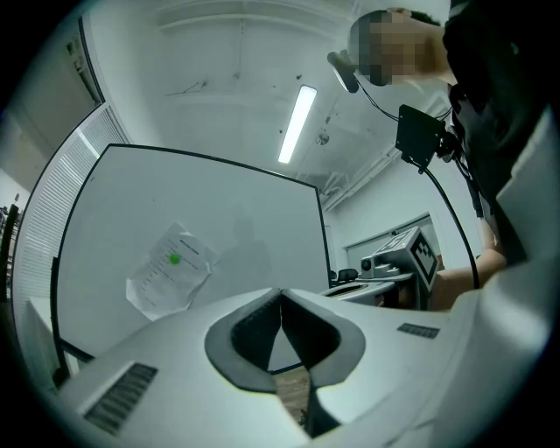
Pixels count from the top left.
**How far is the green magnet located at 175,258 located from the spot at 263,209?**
36.0 centimeters

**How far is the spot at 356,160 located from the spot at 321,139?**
167.2 centimeters

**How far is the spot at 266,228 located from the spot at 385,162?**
260.0 centimeters

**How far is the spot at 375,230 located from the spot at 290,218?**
275.6 centimeters

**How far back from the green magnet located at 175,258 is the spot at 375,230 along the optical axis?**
The spot at 375,230 is farther by 212.4 centimeters.

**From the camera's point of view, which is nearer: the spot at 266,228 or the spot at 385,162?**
The spot at 266,228 is nearer the lens.

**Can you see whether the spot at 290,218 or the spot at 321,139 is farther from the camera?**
The spot at 321,139 is more distant.

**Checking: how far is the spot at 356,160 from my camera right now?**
That's 263.8 centimeters.

